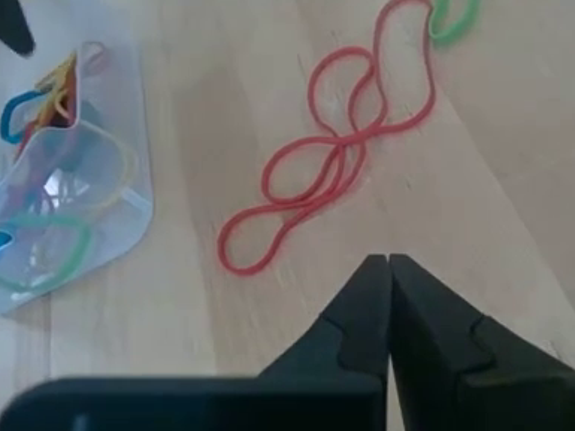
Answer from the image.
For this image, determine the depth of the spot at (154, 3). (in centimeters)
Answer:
Roughly 36.5 cm.
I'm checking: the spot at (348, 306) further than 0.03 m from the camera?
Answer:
yep
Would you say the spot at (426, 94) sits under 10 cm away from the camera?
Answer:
nope
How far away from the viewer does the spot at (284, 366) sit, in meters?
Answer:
About 0.061 m.
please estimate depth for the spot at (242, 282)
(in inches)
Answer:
Around 8.9 in.
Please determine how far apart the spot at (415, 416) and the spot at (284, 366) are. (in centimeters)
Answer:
Somewhere around 3.6 cm.
